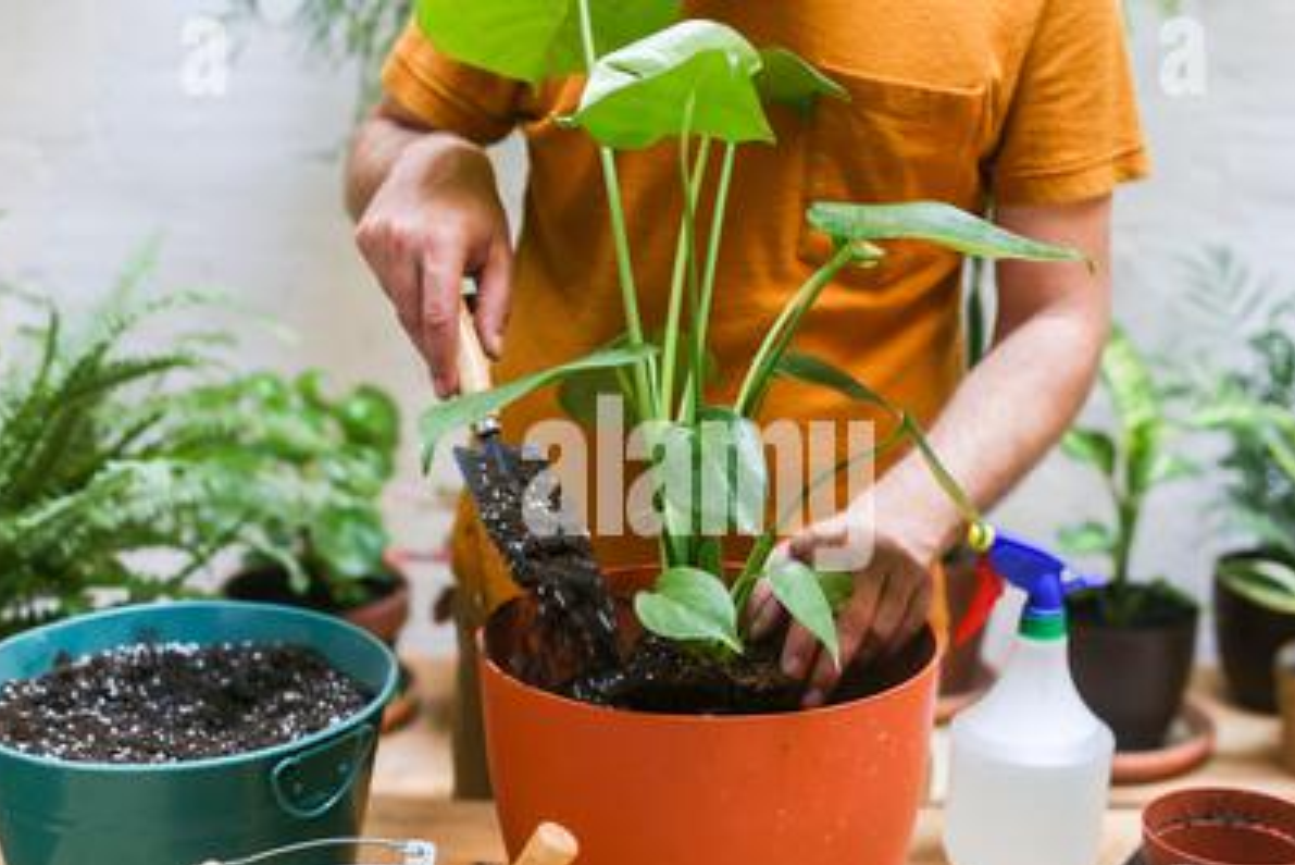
<question>In this photo, does the white spray bottle lie less than 3.9 feet from the point the shot was taken from? Write 1 for yes and 0 for no.</question>
<answer>0</answer>
<question>Range to the orange plastic pot at (x=709, y=820)? Use feet.</question>
<answer>It's roughly 4.4 feet from the lens.</answer>
<question>Is distance camera to pixel (x=1012, y=563) smaller than 2.2 feet? Write 1 for yes and 0 for no.</question>
<answer>0</answer>
